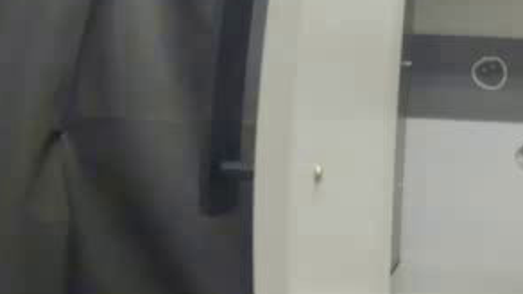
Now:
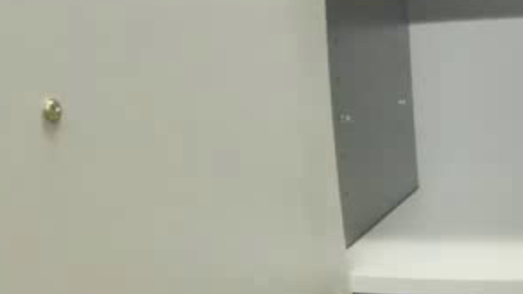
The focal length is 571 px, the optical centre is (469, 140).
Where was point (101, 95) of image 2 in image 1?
[325, 164]
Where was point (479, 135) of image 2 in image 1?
[457, 216]
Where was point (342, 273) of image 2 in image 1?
out of view
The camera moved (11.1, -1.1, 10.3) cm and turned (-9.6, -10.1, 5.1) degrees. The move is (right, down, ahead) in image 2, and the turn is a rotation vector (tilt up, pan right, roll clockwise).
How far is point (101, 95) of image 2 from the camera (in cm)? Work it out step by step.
Match in image 1: (325, 164)
Lens distortion: too large to triangulate
Depth ≈ 17.6 cm
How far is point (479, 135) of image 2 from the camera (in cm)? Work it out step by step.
Match in image 1: (457, 216)
Lens distortion: too large to triangulate
Depth ≈ 65.5 cm
